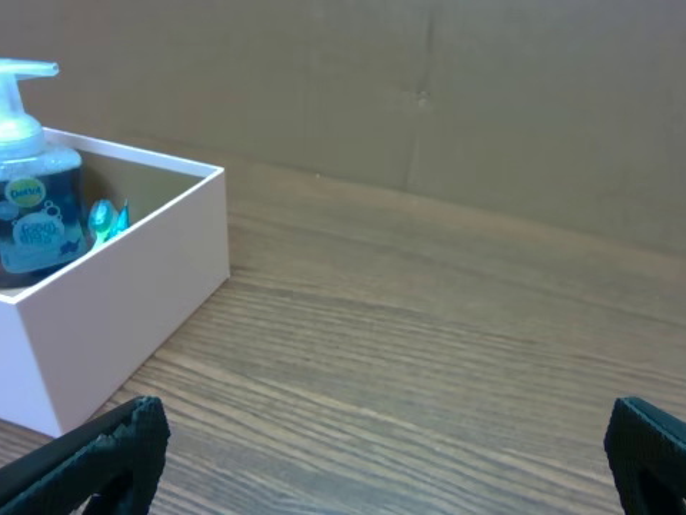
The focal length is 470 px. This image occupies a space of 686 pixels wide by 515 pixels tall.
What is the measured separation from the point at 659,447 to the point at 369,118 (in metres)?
0.567

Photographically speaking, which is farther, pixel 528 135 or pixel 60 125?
pixel 60 125

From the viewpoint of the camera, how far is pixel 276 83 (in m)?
0.616

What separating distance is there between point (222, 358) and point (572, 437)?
251 millimetres

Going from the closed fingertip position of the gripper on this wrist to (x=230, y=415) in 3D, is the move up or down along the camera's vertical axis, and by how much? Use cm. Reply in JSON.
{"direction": "down", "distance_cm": 6.6}

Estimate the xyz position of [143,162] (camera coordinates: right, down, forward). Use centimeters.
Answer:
(-15.7, -7.5, 38.0)

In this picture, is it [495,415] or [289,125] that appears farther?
[289,125]

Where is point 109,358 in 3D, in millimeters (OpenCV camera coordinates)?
(-143, 62, 297)

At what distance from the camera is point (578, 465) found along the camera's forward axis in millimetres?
285

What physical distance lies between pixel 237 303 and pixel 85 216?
0.147 m

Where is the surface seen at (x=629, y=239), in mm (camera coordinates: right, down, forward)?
(365, -23, 560)

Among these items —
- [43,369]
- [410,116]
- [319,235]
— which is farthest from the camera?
[410,116]

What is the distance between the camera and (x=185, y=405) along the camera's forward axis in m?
0.304

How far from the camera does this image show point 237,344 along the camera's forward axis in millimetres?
355

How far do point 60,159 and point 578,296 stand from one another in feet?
1.543

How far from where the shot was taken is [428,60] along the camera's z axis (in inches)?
21.31

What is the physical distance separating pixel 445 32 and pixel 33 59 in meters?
0.612

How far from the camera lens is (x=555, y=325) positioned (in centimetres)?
40.5

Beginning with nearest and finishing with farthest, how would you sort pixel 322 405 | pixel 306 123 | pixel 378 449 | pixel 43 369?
pixel 43 369, pixel 378 449, pixel 322 405, pixel 306 123

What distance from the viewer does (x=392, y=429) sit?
0.981ft

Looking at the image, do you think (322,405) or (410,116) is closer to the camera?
(322,405)

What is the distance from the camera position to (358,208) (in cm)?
57.0

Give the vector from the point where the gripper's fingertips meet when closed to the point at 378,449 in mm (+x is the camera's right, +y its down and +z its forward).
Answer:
(15, 84, 191)

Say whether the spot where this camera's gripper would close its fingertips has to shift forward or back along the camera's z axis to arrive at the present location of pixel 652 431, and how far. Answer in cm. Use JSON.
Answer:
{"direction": "back", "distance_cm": 2.0}

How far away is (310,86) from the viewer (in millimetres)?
602

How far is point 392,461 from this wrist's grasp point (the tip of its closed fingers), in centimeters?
20.7
